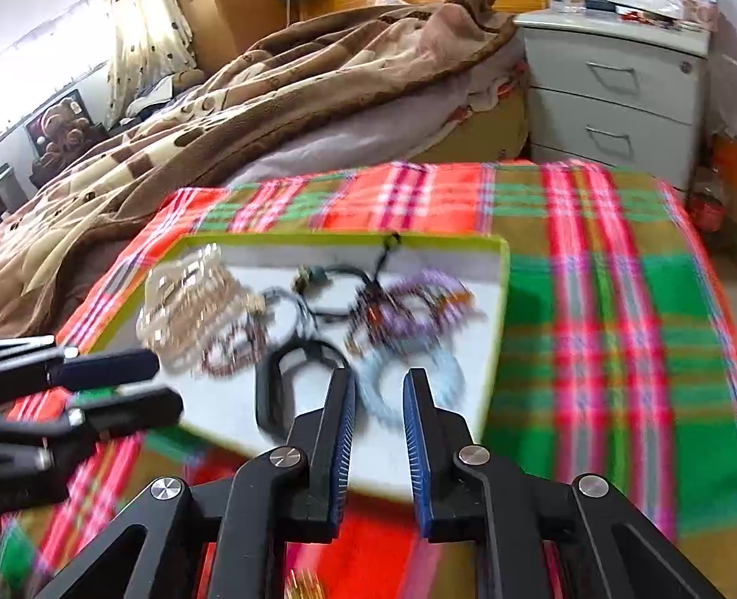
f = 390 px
The range from the camera to the grey drawer cabinet seen at column 611, row 92 is 568 millimeters.
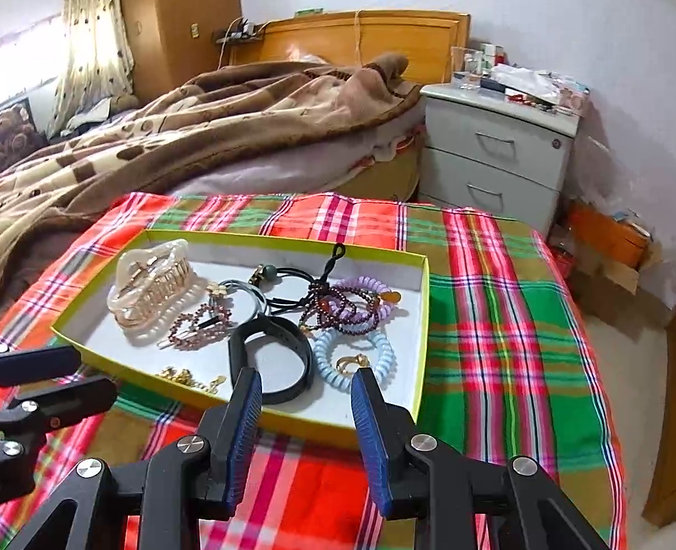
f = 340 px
The range from the camera to the spot at column 265, row 452 is 174 millimeters.
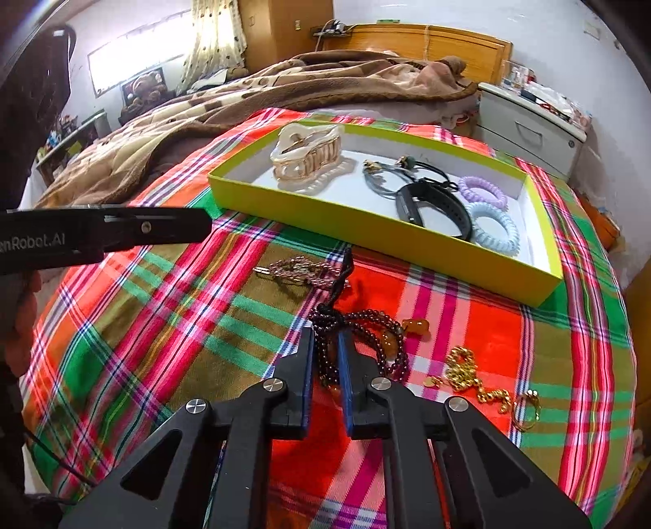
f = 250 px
The range from the camera to the black wristband seen at column 439, row 204 is 182 millimeters.
